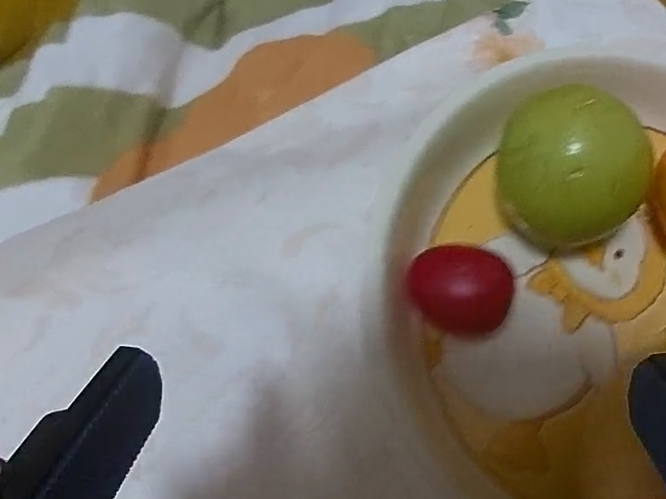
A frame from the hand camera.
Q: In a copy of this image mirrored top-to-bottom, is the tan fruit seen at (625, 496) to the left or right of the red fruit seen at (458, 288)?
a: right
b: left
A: a: right
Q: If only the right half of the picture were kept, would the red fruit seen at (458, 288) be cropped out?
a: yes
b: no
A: b: no
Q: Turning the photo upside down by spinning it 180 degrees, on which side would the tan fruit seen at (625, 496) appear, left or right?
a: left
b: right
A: a: left
